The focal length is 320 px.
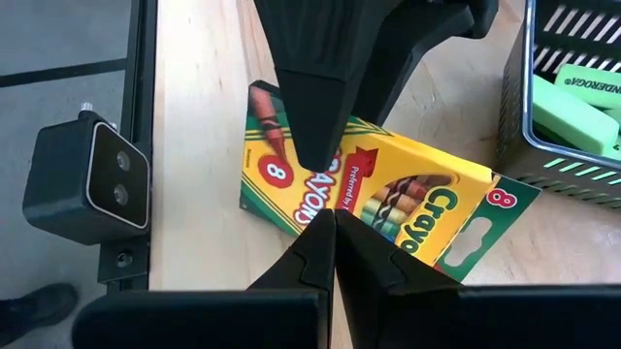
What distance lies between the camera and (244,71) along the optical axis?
0.721 feet

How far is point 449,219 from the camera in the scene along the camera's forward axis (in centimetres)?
11.7

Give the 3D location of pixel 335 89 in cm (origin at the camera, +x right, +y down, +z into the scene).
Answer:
(0.8, -2.6, 9.8)

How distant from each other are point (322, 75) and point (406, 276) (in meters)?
0.063

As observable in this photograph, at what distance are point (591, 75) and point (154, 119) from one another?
0.270 m

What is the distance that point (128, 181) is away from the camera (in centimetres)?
15.2

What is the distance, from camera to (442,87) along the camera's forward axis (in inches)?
8.35

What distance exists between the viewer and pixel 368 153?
0.401ft

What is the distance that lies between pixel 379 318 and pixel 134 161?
14.6 centimetres

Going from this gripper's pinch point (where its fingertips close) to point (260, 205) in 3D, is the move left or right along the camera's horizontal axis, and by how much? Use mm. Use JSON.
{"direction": "left", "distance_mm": 35}

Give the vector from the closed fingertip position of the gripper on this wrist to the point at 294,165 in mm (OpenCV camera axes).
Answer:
(-17, -23, 26)

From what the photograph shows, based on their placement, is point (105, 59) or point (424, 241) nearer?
point (424, 241)

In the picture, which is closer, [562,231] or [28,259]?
[562,231]

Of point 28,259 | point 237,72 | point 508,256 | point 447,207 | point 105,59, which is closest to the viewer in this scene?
point 447,207

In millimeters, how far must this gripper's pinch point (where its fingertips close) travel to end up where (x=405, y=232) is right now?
33

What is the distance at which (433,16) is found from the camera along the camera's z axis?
12.3 centimetres

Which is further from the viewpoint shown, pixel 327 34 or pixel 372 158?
pixel 372 158

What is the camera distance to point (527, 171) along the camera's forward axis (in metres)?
0.154

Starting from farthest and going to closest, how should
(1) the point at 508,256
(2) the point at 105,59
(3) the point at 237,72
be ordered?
1. (2) the point at 105,59
2. (3) the point at 237,72
3. (1) the point at 508,256

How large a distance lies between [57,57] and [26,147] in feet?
1.540

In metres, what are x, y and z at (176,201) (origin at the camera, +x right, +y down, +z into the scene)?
(-0.075, 0.015, 0.177)

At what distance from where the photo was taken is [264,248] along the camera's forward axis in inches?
6.50

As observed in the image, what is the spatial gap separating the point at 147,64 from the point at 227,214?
0.131m

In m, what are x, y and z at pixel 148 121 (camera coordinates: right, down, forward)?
(-0.102, -0.034, 0.201)

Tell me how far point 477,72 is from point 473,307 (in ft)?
0.733

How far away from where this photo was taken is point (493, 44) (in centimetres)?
22.9

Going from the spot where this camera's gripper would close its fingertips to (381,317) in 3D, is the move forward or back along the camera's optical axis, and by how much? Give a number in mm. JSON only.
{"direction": "back", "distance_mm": 46}
